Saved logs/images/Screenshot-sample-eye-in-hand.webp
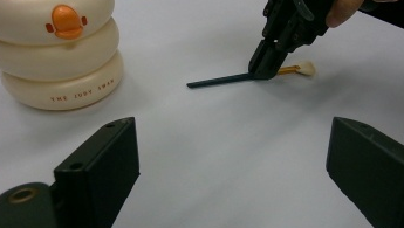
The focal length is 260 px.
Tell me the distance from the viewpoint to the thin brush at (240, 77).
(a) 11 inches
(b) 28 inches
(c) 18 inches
(a)
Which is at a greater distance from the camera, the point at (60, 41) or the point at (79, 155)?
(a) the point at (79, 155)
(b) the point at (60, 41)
(b)
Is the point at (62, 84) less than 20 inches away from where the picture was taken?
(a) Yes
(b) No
(a)
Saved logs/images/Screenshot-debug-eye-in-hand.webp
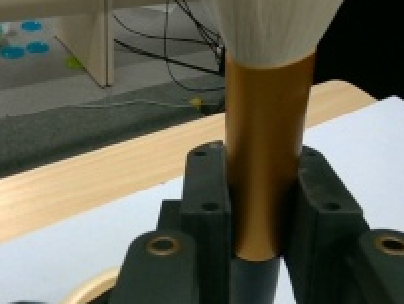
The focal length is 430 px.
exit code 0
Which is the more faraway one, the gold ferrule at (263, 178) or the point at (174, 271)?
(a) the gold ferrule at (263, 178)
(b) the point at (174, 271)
(a)
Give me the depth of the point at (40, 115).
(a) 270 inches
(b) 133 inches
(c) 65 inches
(c)
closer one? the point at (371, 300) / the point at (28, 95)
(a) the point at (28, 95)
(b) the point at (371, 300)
(b)
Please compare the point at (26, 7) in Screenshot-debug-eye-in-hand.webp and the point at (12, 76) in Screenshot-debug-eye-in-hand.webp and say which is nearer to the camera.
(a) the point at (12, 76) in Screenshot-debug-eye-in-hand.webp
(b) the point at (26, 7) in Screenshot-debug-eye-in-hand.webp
(b)
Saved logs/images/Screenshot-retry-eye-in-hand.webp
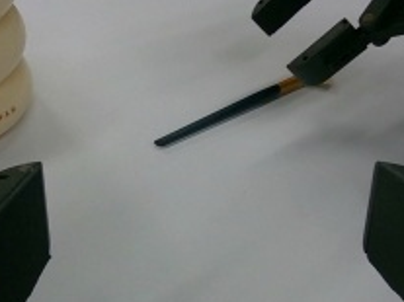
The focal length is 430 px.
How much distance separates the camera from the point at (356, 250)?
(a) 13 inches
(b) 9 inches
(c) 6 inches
(b)
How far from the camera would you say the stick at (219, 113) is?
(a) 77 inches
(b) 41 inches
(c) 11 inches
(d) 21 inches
(c)
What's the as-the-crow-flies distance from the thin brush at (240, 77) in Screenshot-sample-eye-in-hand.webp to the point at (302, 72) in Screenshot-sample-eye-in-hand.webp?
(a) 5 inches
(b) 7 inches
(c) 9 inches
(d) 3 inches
(d)
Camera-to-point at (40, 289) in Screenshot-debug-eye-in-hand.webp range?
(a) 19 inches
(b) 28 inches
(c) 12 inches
(c)
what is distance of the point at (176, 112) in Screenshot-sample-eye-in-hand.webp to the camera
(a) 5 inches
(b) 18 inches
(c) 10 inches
(c)
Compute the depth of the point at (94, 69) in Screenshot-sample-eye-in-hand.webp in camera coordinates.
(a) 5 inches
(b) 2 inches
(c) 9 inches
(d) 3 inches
(c)
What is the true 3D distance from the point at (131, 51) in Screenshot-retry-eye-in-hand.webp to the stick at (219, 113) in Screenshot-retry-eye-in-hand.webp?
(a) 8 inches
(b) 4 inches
(b)
